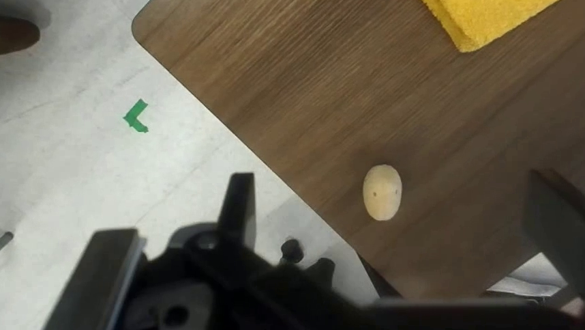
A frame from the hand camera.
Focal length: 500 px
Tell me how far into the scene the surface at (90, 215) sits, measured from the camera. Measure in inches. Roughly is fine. Maybe 53 inches.
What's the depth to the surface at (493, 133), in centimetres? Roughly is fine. About 47 centimetres from the camera.
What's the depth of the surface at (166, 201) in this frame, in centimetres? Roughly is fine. Roughly 130 centimetres.
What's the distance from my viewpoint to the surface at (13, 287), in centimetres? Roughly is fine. It's roughly 145 centimetres from the lens.
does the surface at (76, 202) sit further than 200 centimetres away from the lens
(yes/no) no
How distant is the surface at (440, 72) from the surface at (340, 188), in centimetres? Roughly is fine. I get 15 centimetres.
